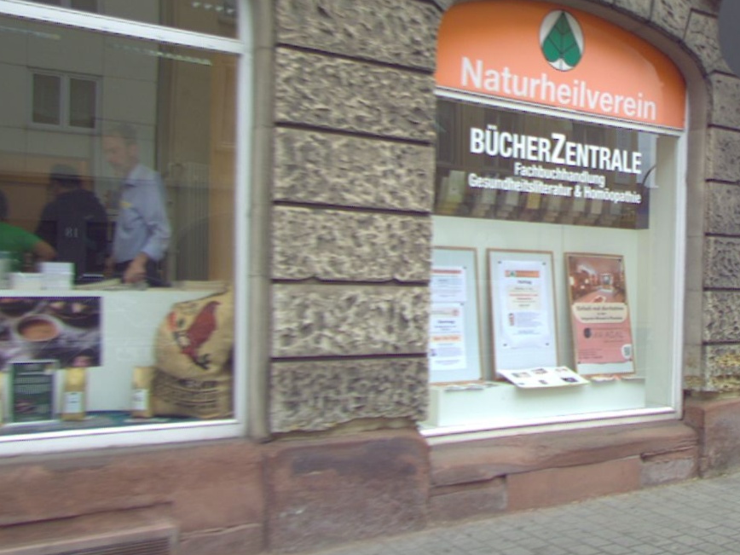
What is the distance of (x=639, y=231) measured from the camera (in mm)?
6508

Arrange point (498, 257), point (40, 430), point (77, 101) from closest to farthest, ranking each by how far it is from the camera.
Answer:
point (40, 430) < point (498, 257) < point (77, 101)

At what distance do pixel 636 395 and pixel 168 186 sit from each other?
3.50 meters

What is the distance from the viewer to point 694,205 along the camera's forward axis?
6.03 metres

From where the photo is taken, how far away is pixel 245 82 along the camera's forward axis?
14.9 ft

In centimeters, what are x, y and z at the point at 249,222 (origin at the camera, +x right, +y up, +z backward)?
(-61, 28, -454)

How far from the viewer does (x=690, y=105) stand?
20.0ft

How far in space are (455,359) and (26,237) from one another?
2.92 metres

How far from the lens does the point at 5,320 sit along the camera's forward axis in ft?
14.8

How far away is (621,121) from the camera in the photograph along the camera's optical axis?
577cm

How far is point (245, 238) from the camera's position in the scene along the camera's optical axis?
4.51 meters

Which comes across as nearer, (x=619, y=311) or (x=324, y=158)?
(x=324, y=158)

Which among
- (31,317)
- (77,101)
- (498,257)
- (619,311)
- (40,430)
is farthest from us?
(77,101)

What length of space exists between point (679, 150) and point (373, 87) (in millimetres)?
2750

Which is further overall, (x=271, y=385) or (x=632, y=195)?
(x=632, y=195)

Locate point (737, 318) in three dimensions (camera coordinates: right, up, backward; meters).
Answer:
(2.72, -0.29, -5.99)

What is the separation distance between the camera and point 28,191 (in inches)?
386

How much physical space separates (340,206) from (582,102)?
209 cm

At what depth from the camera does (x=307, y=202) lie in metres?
4.47

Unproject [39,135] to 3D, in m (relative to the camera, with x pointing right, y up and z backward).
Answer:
(-3.06, 1.27, -8.46)

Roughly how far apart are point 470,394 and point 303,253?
1573 mm

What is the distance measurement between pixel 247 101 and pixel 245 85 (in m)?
0.09
